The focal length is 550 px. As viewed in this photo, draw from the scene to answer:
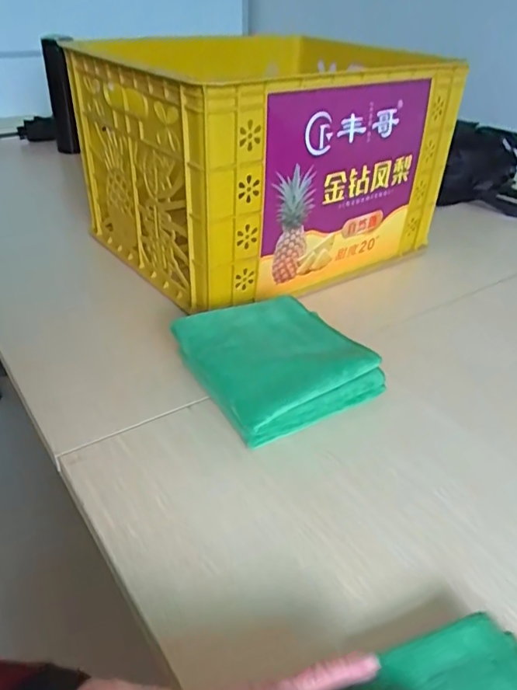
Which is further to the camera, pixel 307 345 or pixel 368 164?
pixel 368 164

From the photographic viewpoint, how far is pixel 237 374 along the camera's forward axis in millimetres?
539

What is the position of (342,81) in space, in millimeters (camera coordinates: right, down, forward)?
(105, -328, 681)

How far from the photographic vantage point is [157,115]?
66.9 centimetres

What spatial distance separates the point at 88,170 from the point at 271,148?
384 millimetres

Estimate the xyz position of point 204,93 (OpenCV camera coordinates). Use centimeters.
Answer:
(-5.6, -26.1, 56.8)

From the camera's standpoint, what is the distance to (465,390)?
72.7cm

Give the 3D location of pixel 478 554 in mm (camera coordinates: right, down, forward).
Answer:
(174, 166, 433)

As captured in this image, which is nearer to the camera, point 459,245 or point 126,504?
point 126,504

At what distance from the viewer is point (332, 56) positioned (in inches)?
41.71

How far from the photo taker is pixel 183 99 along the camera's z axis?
602 mm

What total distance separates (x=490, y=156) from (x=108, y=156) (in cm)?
95.2

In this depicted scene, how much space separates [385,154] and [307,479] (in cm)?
50.6

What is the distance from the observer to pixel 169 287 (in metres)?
0.787

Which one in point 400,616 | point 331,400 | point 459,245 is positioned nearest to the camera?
point 400,616

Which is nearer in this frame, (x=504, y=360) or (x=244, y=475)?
(x=244, y=475)

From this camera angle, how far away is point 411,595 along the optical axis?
397mm

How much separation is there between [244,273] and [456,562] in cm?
42.1

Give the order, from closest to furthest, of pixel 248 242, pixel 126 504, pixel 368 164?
pixel 126 504 < pixel 248 242 < pixel 368 164

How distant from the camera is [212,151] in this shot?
0.599 meters

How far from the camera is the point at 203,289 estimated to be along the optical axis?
0.710 metres

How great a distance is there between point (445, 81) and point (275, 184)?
0.340 meters

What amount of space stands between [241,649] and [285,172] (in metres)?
0.515
